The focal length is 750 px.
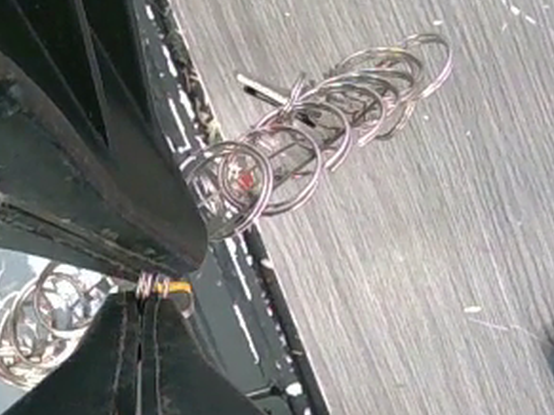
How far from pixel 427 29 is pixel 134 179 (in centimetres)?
32.1

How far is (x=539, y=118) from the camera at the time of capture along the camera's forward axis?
41.7cm

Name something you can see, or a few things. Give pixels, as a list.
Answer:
- keyring (324, 124)
- yellow-headed key (166, 288)

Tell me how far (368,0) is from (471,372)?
0.706ft

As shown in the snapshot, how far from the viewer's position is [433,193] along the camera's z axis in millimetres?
427

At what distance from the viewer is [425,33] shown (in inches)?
16.16

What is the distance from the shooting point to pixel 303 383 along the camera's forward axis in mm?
453

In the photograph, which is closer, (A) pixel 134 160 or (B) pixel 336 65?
(A) pixel 134 160

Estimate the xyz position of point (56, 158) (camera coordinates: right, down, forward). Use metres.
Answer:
(-0.028, -0.006, 0.091)

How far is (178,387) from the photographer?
93 mm

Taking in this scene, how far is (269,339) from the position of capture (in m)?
0.447

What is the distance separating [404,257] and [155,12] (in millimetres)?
195

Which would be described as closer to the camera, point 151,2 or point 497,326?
point 151,2

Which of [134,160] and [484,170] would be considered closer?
[134,160]

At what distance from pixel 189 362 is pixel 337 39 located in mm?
333

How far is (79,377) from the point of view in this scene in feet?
0.308

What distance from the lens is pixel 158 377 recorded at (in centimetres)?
9.6

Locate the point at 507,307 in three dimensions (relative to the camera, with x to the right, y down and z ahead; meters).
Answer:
(0.125, 0.055, 0.438)
